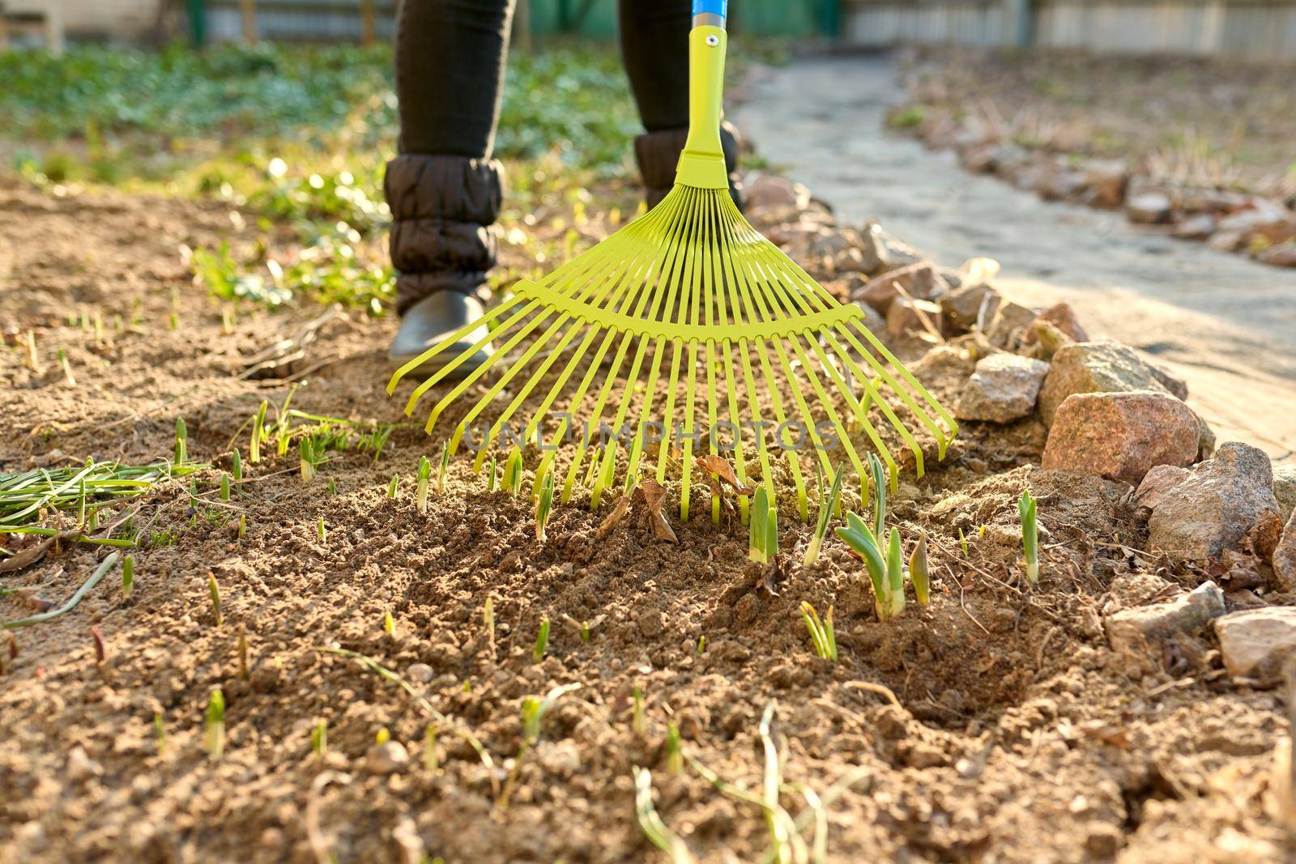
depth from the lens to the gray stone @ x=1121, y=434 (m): 1.21
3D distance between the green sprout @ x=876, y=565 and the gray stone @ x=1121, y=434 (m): 0.30
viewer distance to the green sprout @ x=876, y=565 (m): 1.05
